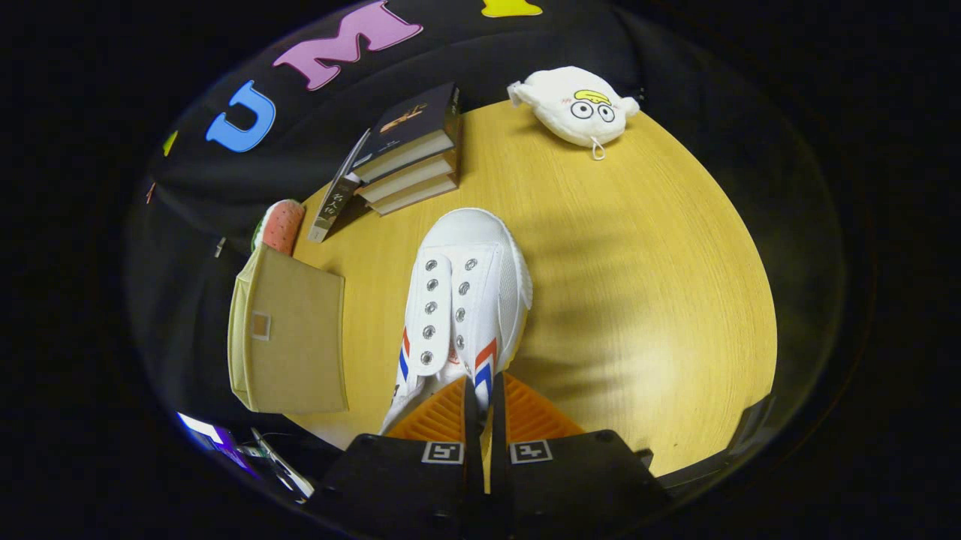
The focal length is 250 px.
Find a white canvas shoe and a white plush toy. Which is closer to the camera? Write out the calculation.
White canvas shoe: at (471, 287), depth ≈ 14.5 cm
White plush toy: at (579, 106), depth ≈ 22.7 cm
Compare the depths: 14.5 < 22.7
Closer: white canvas shoe
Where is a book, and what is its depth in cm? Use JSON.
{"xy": [415, 128], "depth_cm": 27.8}
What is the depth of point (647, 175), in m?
0.244
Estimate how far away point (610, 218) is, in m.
0.249
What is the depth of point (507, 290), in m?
0.145
